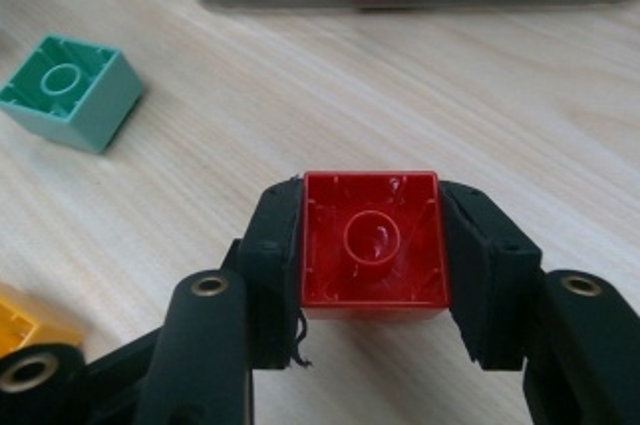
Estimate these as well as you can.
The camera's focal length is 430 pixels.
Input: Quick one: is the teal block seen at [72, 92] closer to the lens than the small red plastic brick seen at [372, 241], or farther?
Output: farther
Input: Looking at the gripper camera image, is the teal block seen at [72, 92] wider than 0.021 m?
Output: yes
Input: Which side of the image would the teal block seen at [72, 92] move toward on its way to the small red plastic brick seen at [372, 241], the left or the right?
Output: right
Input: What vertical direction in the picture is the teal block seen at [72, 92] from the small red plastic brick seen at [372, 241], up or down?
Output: up
